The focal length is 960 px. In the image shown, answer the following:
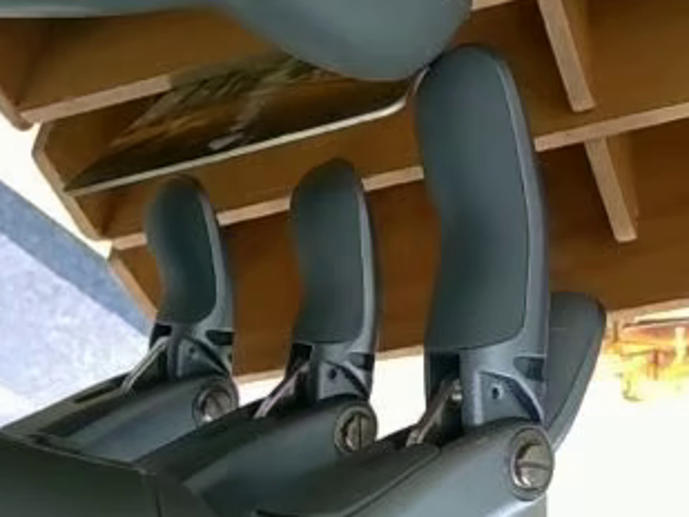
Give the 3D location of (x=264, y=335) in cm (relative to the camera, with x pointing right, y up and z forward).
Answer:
(-1.6, -1.6, 20.4)

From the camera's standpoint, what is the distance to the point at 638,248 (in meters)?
0.170

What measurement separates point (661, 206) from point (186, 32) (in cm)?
9.0

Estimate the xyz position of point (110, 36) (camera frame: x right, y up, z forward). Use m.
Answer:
(-0.042, 0.040, 0.181)

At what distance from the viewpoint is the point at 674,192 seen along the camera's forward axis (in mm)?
173

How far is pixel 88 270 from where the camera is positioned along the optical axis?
6.414 feet

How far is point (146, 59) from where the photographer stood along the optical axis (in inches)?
6.85

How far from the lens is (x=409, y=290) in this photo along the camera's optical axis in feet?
0.634

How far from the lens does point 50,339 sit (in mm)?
2191

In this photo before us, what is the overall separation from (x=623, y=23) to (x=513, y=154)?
0.141 feet

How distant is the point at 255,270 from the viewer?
215 millimetres

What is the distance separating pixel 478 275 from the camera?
13.7 cm

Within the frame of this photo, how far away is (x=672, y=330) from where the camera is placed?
45.2 cm

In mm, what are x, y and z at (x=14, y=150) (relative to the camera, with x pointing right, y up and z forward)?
(-121, 40, 374)
